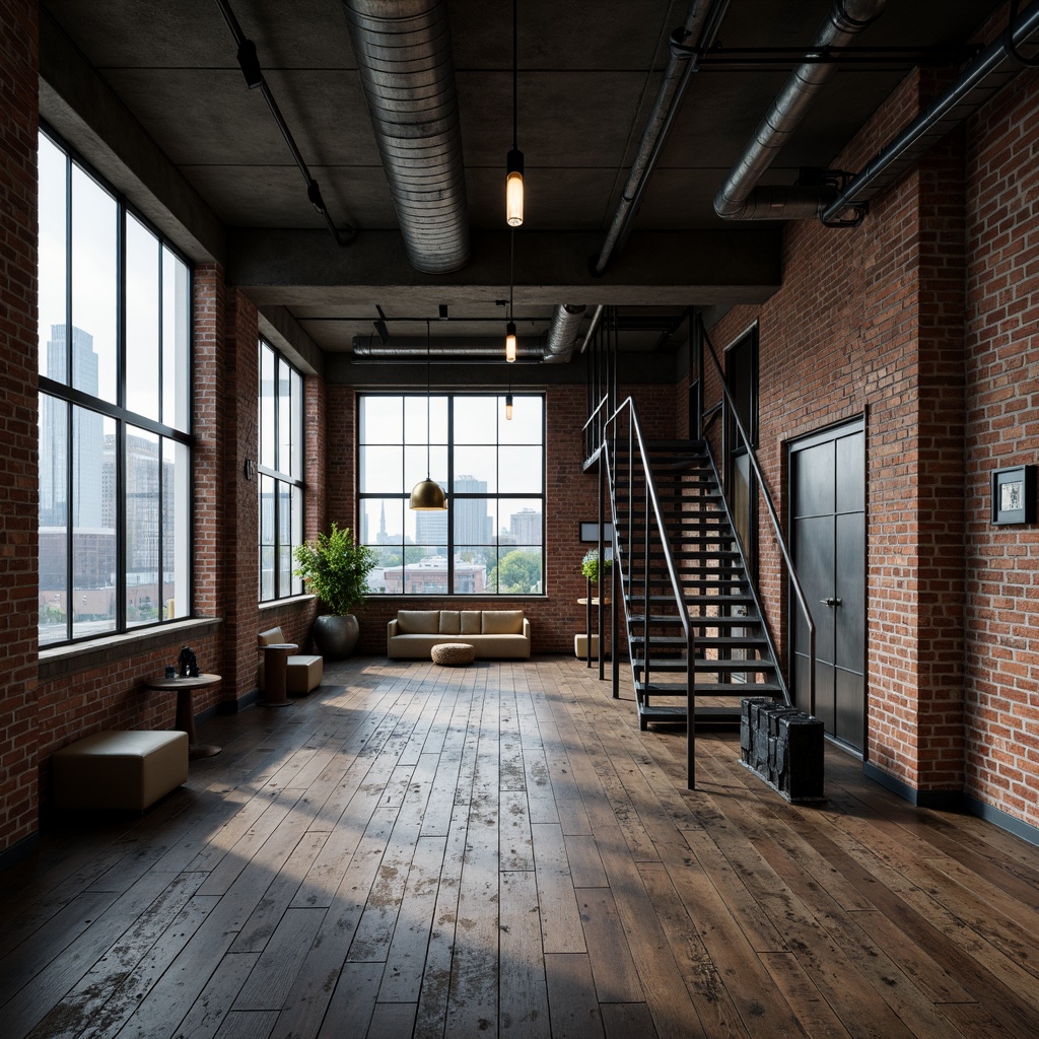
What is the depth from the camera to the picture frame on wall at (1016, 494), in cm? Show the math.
Edge pixels: (1013, 467), (1013, 524)
Real span parallel to the image plane ≈ 28.1 cm
Apparent span = 524 - 467 = 57 px
Focal length ≈ 810 px
Depth = focal length × real span / apparent span = 810 × 28.1 / 57 = 399.3 cm
